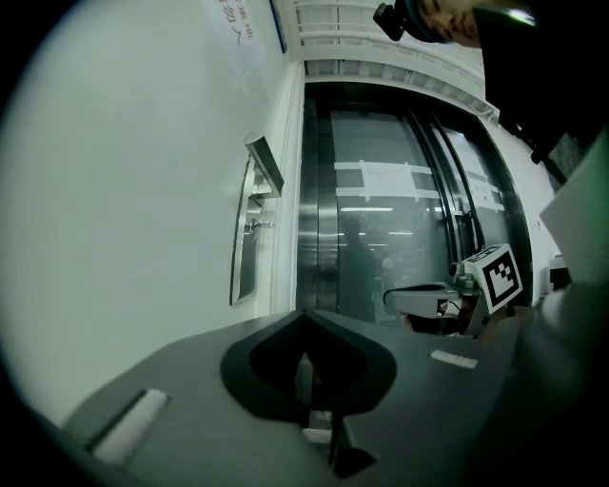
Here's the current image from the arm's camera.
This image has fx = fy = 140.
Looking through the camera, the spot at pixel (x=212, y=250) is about 168 millimeters away.
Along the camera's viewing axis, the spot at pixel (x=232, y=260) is 210 millimeters out.
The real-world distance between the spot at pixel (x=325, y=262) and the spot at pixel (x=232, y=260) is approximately 528 millimeters.
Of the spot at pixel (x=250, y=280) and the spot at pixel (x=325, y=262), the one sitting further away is the spot at pixel (x=325, y=262).
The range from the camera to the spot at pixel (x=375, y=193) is 709 millimeters.
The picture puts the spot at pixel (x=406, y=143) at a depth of 735 millimeters.
